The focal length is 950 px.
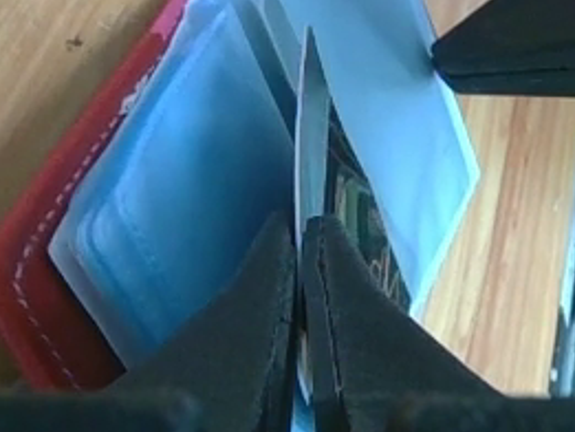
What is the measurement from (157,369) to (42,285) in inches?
1.81

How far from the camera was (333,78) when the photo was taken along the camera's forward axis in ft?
0.62

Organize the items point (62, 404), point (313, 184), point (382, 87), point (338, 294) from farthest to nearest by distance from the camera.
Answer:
point (382, 87) > point (313, 184) > point (338, 294) > point (62, 404)

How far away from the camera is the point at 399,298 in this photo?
21.1 centimetres

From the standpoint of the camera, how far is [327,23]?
0.19 m

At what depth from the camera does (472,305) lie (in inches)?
11.00

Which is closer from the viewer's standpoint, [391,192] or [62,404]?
[62,404]

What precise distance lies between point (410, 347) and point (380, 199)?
11.2cm

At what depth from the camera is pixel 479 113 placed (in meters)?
0.29

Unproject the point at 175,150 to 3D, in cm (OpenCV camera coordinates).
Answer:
(-1.7, -1.0, 14.4)

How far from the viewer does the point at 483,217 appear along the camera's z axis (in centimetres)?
29.1

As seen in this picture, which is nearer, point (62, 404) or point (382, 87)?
point (62, 404)

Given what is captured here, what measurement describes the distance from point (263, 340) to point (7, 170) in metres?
0.06

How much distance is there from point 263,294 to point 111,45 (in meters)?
0.06

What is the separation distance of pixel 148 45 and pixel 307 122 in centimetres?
2.9

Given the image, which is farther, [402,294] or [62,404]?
[402,294]

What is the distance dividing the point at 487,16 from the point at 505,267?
109 millimetres

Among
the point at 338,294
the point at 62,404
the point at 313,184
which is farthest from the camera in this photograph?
the point at 313,184

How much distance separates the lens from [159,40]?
0.16 metres

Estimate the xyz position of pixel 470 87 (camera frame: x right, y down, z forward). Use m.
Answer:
(0.043, -0.030, 0.220)

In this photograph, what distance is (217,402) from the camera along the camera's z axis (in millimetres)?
79

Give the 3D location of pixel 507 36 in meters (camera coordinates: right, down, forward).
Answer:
(0.050, -0.041, 0.211)

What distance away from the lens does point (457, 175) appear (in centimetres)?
24.6
